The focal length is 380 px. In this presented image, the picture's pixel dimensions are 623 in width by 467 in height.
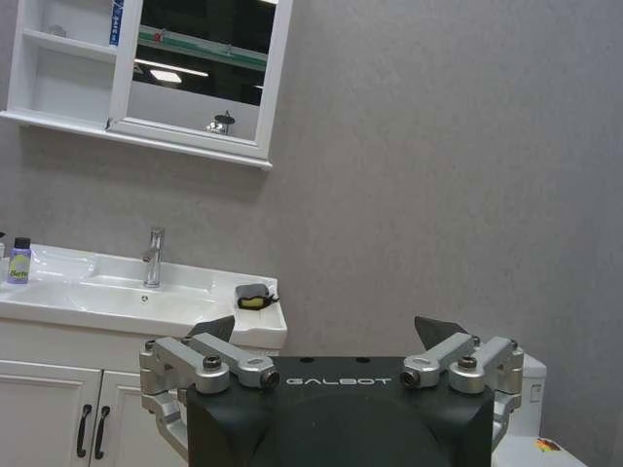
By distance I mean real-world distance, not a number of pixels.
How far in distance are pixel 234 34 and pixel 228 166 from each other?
402 millimetres

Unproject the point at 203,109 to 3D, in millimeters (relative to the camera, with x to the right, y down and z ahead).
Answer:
(-315, -390, 1161)

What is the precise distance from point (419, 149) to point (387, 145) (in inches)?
4.62

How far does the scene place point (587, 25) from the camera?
54.50 inches

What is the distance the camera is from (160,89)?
113.1cm

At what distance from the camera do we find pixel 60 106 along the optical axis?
1169 millimetres

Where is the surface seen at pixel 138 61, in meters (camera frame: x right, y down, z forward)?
(-0.493, -0.514, 1.106)

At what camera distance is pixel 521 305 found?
1474 millimetres

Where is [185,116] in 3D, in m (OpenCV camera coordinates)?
(-0.370, -0.368, 1.156)

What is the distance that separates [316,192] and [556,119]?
0.95 m

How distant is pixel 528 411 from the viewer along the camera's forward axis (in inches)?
52.90

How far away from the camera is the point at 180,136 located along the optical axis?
1123 mm

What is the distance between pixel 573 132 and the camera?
1.43m

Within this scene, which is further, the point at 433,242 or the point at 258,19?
the point at 433,242

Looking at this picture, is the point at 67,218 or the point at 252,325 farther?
the point at 67,218

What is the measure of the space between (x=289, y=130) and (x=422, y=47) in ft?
1.83

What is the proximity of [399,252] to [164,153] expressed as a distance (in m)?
0.88

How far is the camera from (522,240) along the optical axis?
56.94 inches

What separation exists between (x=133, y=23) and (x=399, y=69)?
85.4 centimetres

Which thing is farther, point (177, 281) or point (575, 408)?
point (575, 408)

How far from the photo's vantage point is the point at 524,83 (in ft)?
4.53

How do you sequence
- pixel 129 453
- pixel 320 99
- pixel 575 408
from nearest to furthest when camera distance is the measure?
pixel 129 453, pixel 320 99, pixel 575 408

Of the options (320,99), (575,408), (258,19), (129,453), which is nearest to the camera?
(129,453)
